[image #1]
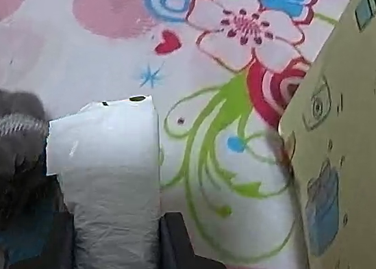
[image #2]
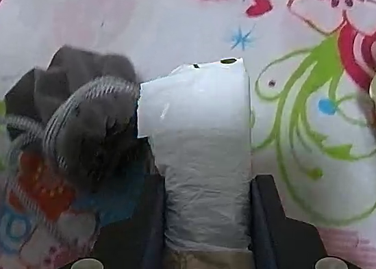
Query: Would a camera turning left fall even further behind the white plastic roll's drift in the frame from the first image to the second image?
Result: yes
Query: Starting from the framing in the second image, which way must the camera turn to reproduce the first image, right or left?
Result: right
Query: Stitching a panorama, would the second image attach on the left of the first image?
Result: yes
